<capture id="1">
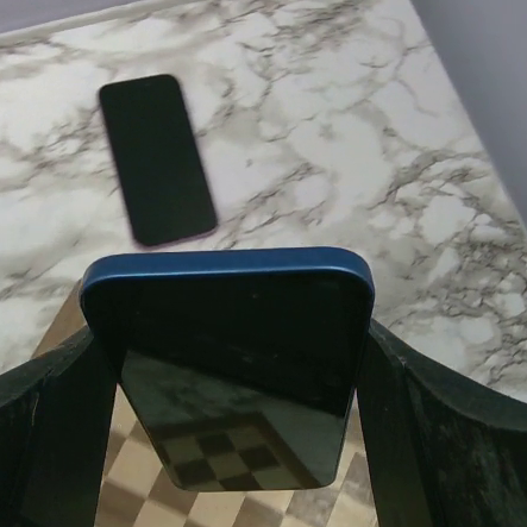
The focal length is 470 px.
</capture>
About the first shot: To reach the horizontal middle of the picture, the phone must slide right.
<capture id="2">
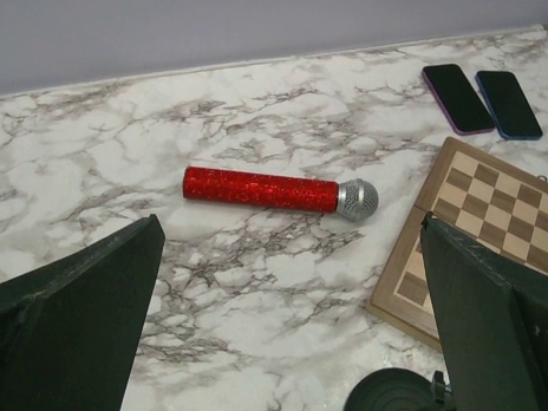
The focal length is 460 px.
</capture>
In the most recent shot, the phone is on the right.
